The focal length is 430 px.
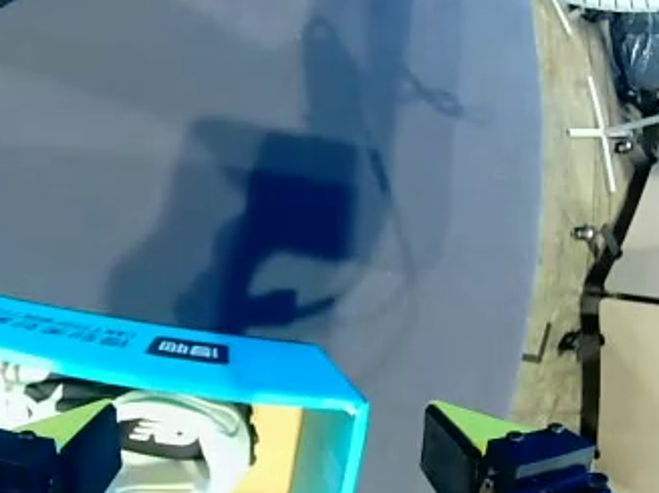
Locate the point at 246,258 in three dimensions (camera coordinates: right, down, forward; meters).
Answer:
(-0.071, 0.010, 0.360)

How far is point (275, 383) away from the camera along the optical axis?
245mm

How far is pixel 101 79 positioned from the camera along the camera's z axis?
0.328 metres

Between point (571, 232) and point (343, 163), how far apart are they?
134.7 cm

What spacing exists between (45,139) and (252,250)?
8.69 inches

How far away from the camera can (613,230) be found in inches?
56.80

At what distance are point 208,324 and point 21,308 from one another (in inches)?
6.53

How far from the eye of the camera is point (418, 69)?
1.309 feet

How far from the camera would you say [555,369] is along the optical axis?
1.387 m

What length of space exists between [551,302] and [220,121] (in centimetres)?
138.9

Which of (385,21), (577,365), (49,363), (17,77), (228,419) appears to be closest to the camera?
(49,363)

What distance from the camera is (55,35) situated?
31.5 centimetres

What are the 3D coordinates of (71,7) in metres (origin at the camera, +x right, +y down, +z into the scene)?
(-0.249, -0.244, 0.318)

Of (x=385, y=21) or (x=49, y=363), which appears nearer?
(x=49, y=363)

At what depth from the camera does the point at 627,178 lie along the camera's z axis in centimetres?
149.4

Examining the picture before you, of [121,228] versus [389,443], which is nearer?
[121,228]

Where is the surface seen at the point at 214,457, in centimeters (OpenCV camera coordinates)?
(-7.4, 14.3, 25.5)

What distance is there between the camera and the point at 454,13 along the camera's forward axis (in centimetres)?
41.2

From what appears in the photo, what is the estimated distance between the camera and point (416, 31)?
1.311 ft

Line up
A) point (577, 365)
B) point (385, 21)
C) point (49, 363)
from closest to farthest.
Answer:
point (49, 363) < point (385, 21) < point (577, 365)

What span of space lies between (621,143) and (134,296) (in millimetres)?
1870

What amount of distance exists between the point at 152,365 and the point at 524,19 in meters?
0.541
